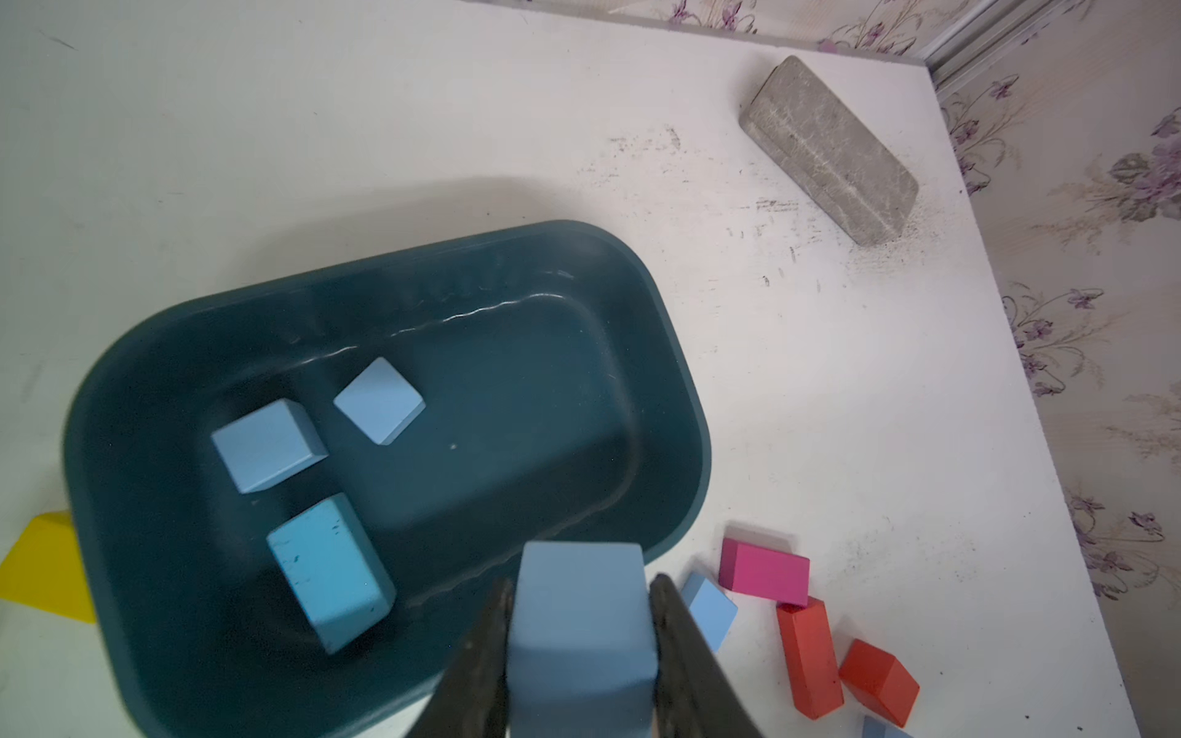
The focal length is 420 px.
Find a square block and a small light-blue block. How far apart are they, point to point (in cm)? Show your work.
Square block: pixel (379, 401), depth ≈ 20.3 cm
Small light-blue block: pixel (322, 547), depth ≈ 18.7 cm
Gap in the image plane ≈ 6.3 cm
Depth gap = 20.3 - 18.7 = 1.6 cm
Total distance = √(gap in the image plane² + depth gap²) = √(6.3² + 1.6²) = 6.5 cm
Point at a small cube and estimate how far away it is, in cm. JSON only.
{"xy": [711, 608], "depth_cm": 25.5}
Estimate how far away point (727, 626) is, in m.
0.256
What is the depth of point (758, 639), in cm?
27.7
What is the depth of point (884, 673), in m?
0.270
